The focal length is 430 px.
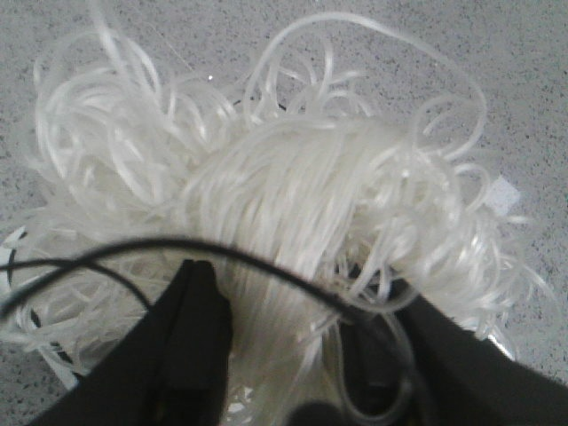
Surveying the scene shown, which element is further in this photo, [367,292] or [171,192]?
[171,192]

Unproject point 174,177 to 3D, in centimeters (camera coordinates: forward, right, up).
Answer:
(12.6, -3.2, 0.5)

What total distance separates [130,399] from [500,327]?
223 millimetres

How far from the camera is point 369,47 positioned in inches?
11.87

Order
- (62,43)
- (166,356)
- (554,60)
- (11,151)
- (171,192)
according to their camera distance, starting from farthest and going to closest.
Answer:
(554,60), (62,43), (11,151), (171,192), (166,356)

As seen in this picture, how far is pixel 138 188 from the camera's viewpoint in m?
0.126

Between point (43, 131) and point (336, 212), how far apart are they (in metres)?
0.102

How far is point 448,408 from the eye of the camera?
72mm

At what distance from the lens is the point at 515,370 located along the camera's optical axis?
71 millimetres

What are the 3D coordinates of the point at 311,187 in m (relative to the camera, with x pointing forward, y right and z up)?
(0.101, 0.006, 0.001)

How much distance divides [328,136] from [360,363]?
0.173ft

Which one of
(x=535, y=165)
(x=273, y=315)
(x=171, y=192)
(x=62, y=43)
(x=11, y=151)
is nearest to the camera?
(x=273, y=315)

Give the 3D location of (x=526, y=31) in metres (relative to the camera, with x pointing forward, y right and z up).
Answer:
(0.354, 0.195, 0.130)

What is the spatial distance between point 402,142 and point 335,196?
0.022m

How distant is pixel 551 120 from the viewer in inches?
12.43

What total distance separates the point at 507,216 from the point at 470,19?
16.8cm

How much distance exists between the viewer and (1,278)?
172 millimetres

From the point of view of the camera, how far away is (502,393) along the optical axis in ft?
0.214

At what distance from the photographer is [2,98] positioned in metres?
0.220

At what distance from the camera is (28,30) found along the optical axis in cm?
24.1

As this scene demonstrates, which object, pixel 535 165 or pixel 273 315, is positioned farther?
pixel 535 165

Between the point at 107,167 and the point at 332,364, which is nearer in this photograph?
the point at 332,364
